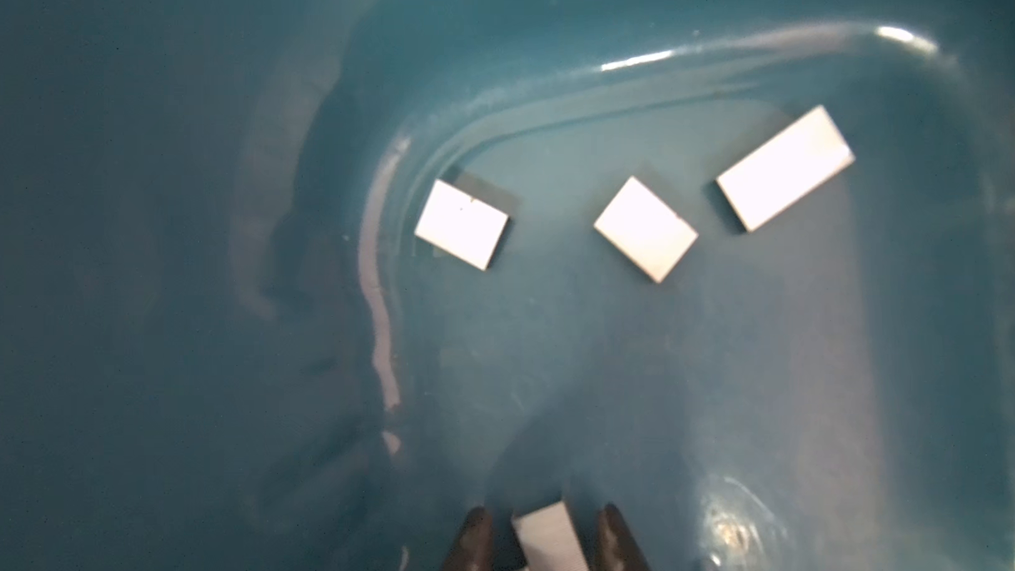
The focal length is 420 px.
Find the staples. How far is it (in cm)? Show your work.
Position in the image: (646, 228)
Opposite edges: (611, 199), (679, 259)
Span in the image = √((679 − 611)² + (259 − 199)²) = 91 px
True span ≈ 1.8 cm
Depth = focal length × true span ÷ span in the image = 420 × 1.8 ÷ 91 = 8.3 cm
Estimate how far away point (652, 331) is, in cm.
9.2
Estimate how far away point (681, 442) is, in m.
0.092
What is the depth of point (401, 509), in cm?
10.3
